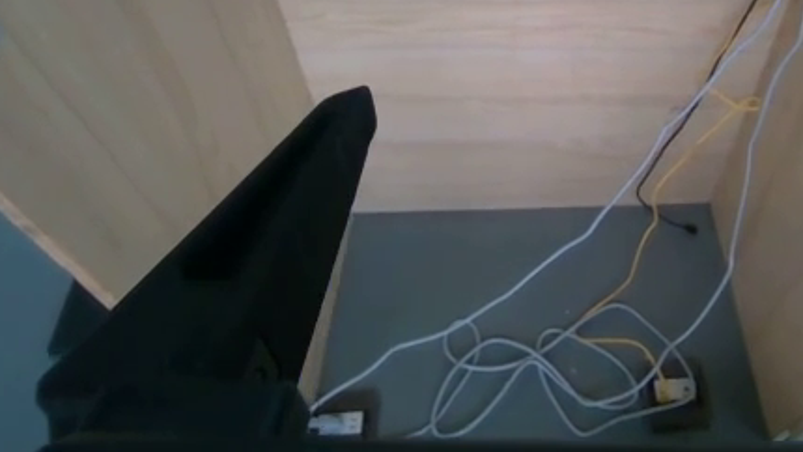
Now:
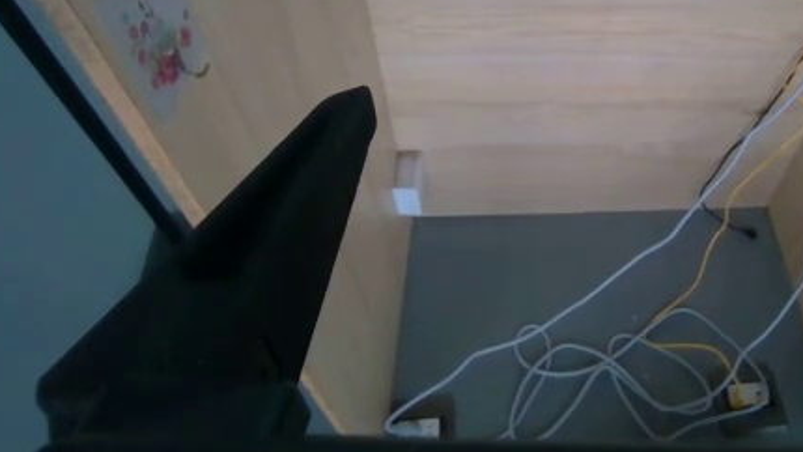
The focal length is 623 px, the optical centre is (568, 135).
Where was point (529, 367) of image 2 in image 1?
[456, 361]
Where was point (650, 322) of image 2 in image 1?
[582, 317]
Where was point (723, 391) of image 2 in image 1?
[647, 386]
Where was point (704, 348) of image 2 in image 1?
[630, 343]
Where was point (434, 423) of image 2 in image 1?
[357, 416]
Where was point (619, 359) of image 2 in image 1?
[546, 354]
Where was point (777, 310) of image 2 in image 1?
[711, 307]
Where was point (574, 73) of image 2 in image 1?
[492, 67]
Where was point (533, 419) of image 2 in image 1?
[455, 413]
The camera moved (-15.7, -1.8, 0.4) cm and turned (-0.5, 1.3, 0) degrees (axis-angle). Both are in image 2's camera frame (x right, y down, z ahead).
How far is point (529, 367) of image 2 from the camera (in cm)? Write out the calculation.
Match in image 1: (456, 361)
Lens distortion: small
Corrected for the turn = (456, 361) rotated by (0.5, -1.3, 0) degrees = (442, 356)
Parallax in x = 442 - 529 = -87 px
Pixels from centre = 442 - 568 = -126 px
Depth = (focal length · move right - pixels from centre · move ahead) / parallax = (623 · (-15.7) - (-126) · 0.4) / (-87) = (-9781.1 - (-50.4)) / (-87) = -9730.7 / (-87) = 111.8 cm
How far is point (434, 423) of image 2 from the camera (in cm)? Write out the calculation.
Match in image 1: (357, 416)
Lens distortion: small
Corrected for the turn = (357, 416) rotated by (0.5, -1.3, 0) degrees = (342, 412)
Parallax in x = 342 - 434 = -92 px
Pixels from centre = 342 - 568 = -226 px
Depth = (focal length · move right - pixels from centre · move ahead) / parallax = (623 · (-15.7) - (-226) · 0.4) / (-92) = (-9781.1 - (-90.4)) / (-92) = -9690.7 / (-92) = 105.3 cm
